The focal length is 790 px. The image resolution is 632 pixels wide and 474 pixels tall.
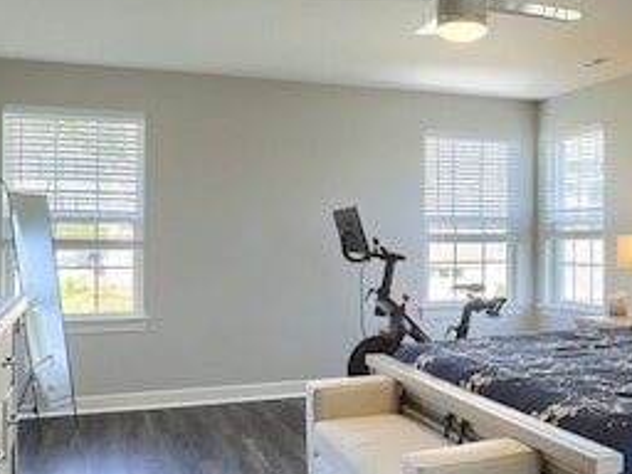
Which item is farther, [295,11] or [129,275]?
[129,275]

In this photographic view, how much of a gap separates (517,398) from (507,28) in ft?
8.21

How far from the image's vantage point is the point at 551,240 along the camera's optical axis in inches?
268

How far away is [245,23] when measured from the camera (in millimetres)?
4756

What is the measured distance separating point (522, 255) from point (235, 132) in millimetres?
2717

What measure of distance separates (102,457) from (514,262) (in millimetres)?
3770

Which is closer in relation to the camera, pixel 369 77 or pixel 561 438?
pixel 561 438

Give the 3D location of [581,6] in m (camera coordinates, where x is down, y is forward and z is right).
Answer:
(-1.24, 4.01, 1.40)

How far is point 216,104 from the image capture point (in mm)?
6342

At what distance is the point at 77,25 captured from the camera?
5077 mm

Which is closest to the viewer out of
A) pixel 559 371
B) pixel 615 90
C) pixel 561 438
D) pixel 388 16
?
pixel 561 438

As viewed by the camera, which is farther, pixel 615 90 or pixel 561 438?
pixel 615 90

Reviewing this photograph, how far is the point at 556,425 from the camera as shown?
2.55 meters

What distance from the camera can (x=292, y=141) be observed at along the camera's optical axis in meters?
6.47

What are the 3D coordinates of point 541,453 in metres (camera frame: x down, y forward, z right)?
(0.70, 2.43, 0.72)

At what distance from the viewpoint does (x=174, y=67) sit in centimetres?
615

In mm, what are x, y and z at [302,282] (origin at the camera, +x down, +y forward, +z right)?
(364, 6480, -71)

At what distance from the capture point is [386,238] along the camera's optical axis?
6633 mm

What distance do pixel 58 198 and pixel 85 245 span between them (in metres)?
0.38

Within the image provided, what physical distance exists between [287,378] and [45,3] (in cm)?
321

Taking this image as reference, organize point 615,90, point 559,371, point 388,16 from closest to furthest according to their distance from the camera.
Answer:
1. point 559,371
2. point 388,16
3. point 615,90

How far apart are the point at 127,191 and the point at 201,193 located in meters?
0.51

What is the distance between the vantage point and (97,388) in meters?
6.19
